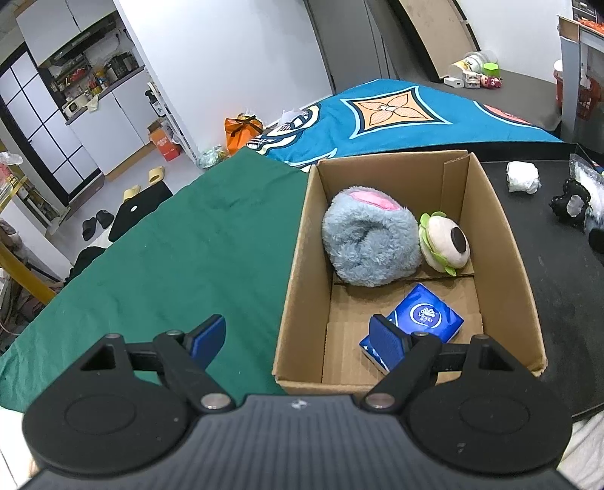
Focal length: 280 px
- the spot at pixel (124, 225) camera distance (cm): 99.1
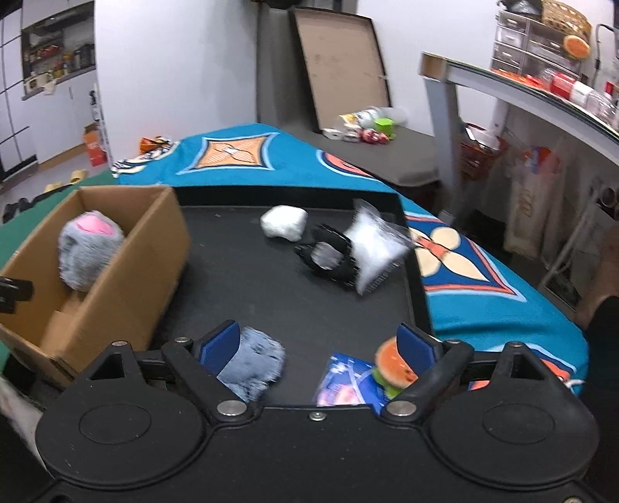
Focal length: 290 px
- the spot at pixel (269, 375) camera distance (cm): 20.9
